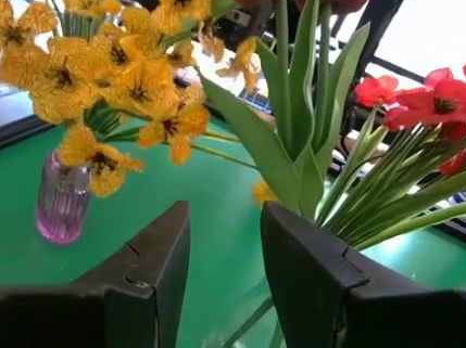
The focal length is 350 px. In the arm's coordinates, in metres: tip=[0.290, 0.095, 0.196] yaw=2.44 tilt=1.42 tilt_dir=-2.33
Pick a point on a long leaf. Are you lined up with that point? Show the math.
Long leaf: pixel (303, 60)
Where the gripper would land, going straight down: below the picture
Offset right in the picture ≈ 0.028 m
Offset up in the picture ≈ 0.079 m
Picture right, in the arm's axes = (cos(yaw), sin(yaw)) = (cos(2.44), sin(2.44)) = (-0.764, 0.645)
Picture up, in the arm's axes = (-sin(yaw), cos(yaw)) = (-0.645, -0.764)
Move = offset right × picture right + offset up × picture up = 0.028 × (-0.764, 0.645) + 0.079 × (-0.645, -0.764) = (-0.072, -0.042) m
New position = tip + move = (0.290, 0.095) + (-0.072, -0.042) = (0.218, 0.053) m
Length of the move = √((-0.072)² + (-0.042)²) = 0.083 m
Lined up (within 0.02 m)? 0.083 ≥ 0.02, so no
